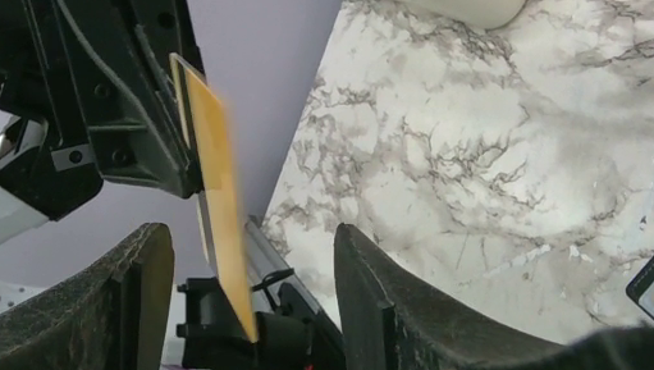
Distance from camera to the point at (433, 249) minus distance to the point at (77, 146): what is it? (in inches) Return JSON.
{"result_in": 9.1}
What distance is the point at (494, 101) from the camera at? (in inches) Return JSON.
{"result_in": 17.9}
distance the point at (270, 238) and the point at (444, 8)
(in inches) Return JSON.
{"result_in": 16.7}
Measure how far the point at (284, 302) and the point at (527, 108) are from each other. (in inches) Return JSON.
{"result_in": 14.6}
